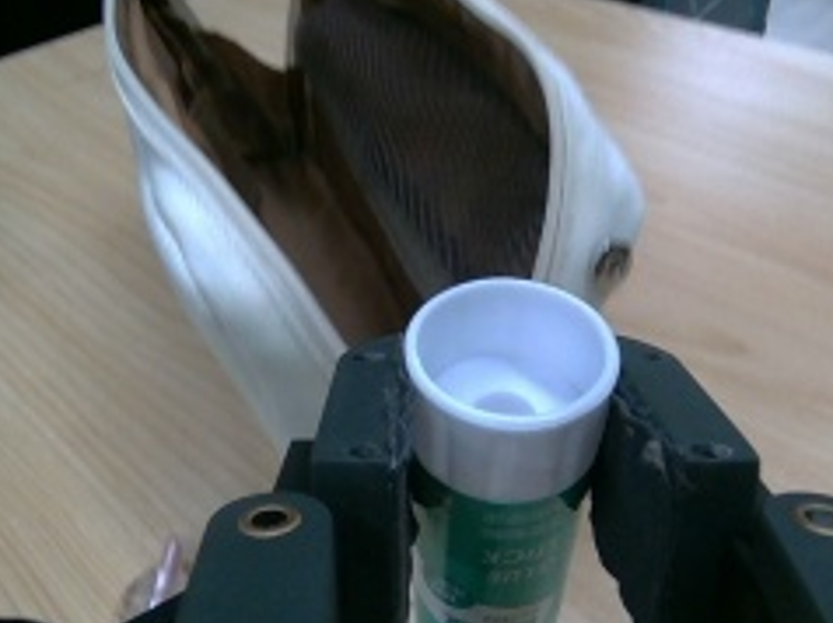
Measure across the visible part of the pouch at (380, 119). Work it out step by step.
Actual size ≈ 8.8 cm
Endpoints: (149, 225), (541, 46)
Apparent size = √((541 − 149)² + (225 − 46)²) = 431 px
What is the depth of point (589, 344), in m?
0.09
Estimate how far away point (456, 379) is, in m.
0.10
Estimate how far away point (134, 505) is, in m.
0.21
